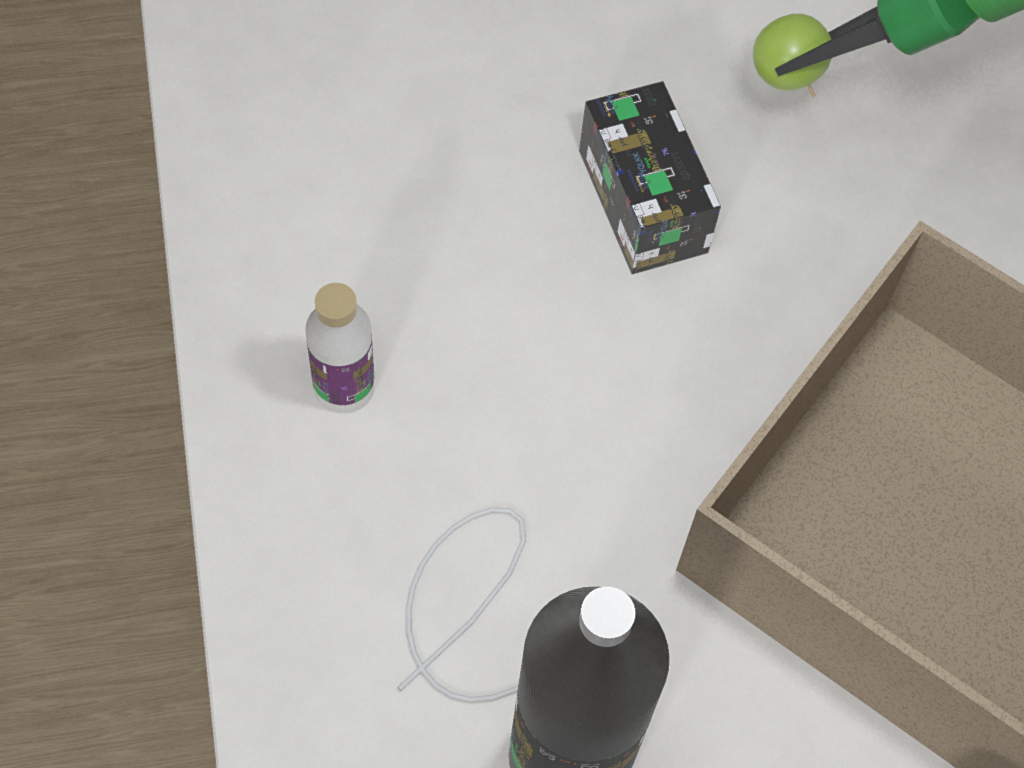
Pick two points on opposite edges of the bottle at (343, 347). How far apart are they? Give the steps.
Physical size ≈ 4.7 cm
Endpoints: (308, 351), (372, 344)
Apparent size = √((372 - 308)² + (351 - 344)²) = 64 px
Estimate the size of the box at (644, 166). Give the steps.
Physical size ≈ 14.5 cm
Endpoints: (614, 94), (684, 259)
Apparent size = √((684 - 614)² + (259 - 94)²) = 179 px
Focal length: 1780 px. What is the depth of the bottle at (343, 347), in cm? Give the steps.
Depth = focal length × physical size / apparent size = 1780 × 4.7 / 64 = 130.7 cm
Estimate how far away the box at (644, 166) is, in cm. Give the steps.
Depth = focal length × physical size / apparent size = 1780 × 14.5 / 179 = 144.2 cm
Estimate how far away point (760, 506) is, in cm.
136.2
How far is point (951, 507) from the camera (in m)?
1.368
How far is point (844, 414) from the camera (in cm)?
140.0
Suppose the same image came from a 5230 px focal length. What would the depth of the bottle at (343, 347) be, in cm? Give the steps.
Depth = focal length × physical size / apparent size = 5230 × 4.7 / 64 = 384.1 cm
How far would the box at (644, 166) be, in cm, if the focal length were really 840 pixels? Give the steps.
Depth = focal length × physical size / apparent size = 840 × 14.5 / 179 = 68.0 cm
